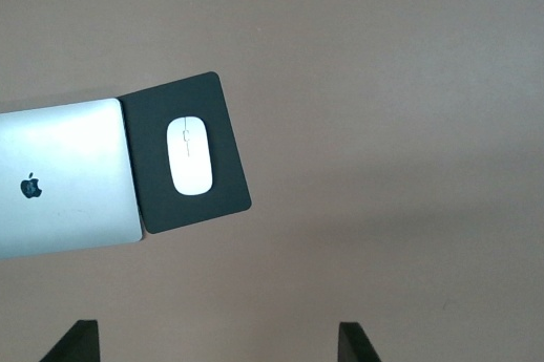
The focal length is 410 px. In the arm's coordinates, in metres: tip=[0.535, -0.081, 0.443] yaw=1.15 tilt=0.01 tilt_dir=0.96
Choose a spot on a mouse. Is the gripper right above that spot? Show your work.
Mouse: at (185, 134)
Going straight down, the gripper lands at: (234, 204)
Gap right in the image ≈ -0.067 m
Gap up in the image ≈ 0.104 m
Image right, in the arm's axes = (cos(yaw), sin(yaw)) = (cos(1.15), sin(1.15)) = (0.408, 0.913)
Image up, in the arm's axes = (-sin(yaw), cos(yaw)) = (-0.913, 0.408)
Move = gap right × image right + gap up × image up = -0.067 × (0.408, 0.913) + 0.104 × (-0.913, 0.408) = (-0.122, -0.019) m
Target = tip + move = (0.535, -0.081) + (-0.122, -0.019) = (0.413, -0.100) m
Distance to move = √((-0.122)² + (-0.019)²) = 0.123 m
Lined up (within 0.02 m)? 0.123 ≥ 0.02, so no
